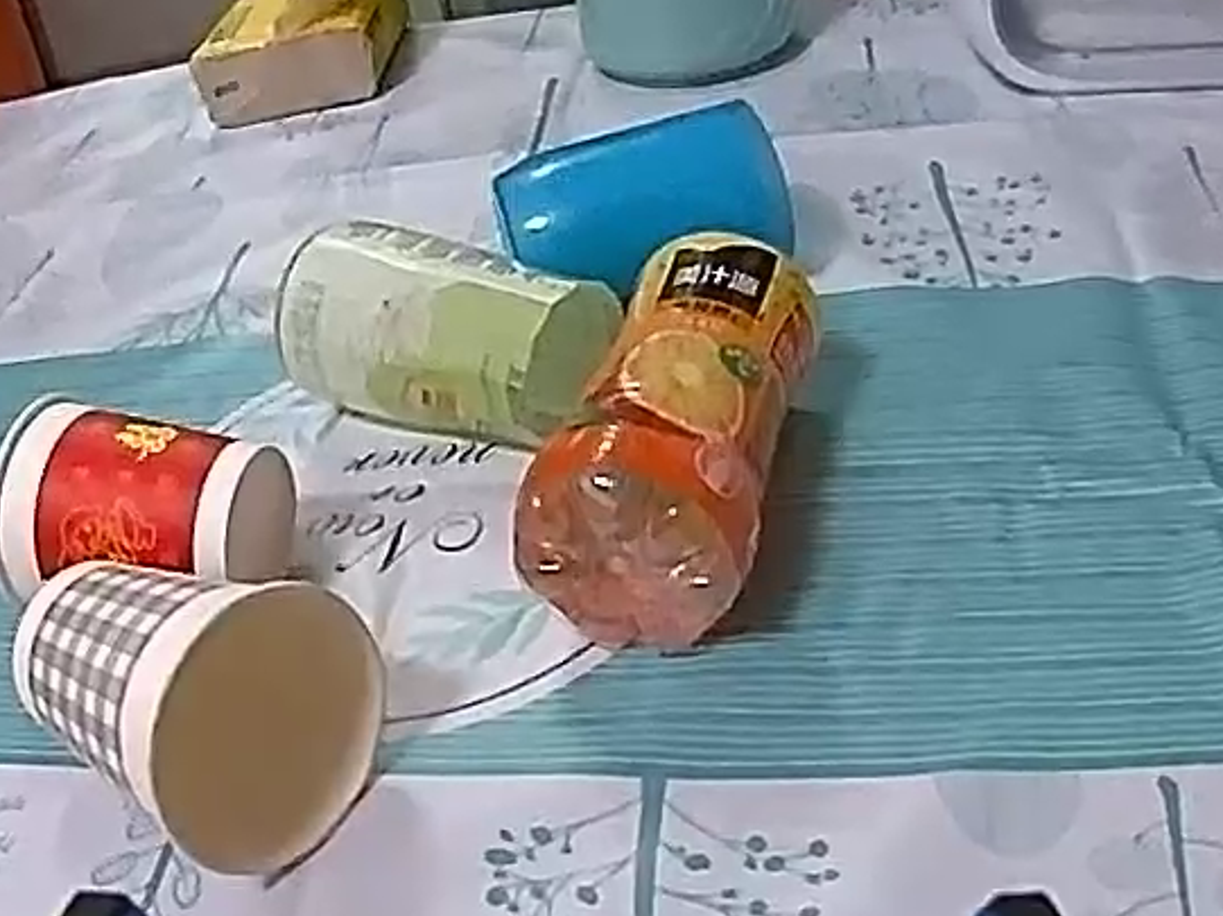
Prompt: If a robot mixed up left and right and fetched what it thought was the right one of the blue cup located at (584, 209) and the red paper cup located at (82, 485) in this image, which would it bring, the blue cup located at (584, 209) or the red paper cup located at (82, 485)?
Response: the red paper cup

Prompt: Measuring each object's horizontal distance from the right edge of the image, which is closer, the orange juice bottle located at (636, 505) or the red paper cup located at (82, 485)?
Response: the orange juice bottle

